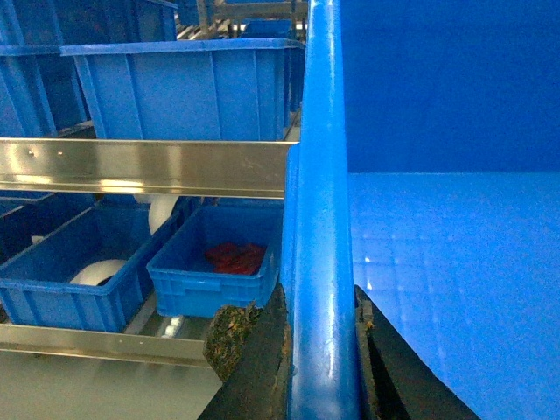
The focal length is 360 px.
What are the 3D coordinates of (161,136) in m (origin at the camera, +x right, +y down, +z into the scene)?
(-0.216, -0.139, 0.602)

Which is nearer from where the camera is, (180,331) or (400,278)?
(400,278)

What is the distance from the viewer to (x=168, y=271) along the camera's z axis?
91.1cm

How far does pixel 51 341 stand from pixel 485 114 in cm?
111.7

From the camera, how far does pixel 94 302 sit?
86.1 centimetres

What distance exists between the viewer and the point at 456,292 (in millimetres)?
252

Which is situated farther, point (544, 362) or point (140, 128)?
point (140, 128)

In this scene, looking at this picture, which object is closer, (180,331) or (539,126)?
(539,126)

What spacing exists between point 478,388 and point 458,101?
191 millimetres

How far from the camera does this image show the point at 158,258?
95.0 centimetres

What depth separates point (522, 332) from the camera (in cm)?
23.4

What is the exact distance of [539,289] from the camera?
249 mm

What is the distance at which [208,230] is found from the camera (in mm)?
1206

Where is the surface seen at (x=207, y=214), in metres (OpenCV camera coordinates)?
(-0.269, -0.012, 1.182)

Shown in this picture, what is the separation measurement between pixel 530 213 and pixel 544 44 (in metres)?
0.132

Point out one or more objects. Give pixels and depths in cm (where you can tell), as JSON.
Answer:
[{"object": "metal shelf", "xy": [141, 167]}, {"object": "big blue box", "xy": [188, 87], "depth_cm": 54.8}]

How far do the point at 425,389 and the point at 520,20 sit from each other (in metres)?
0.217

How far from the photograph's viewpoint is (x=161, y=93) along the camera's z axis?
561 millimetres
